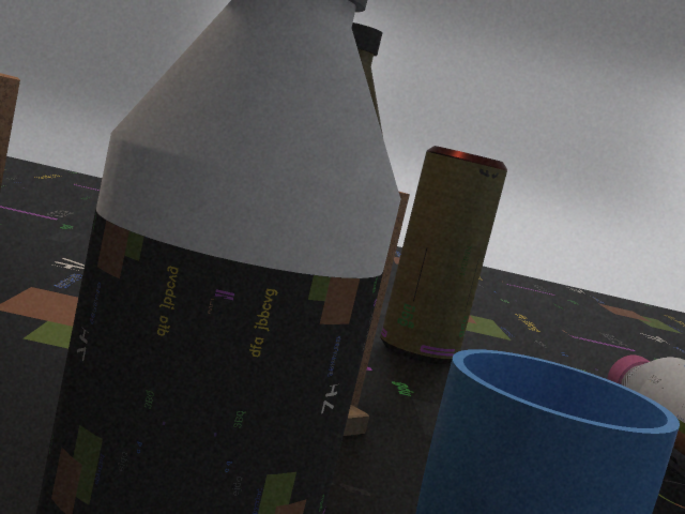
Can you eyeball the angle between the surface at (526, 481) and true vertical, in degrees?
1°
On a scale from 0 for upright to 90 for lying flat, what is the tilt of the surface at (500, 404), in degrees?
0°
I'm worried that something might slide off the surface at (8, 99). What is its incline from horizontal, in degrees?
90°
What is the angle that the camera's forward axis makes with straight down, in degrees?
82°
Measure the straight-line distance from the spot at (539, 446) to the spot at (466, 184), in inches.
11 inches
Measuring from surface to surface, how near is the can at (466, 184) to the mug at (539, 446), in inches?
8 inches
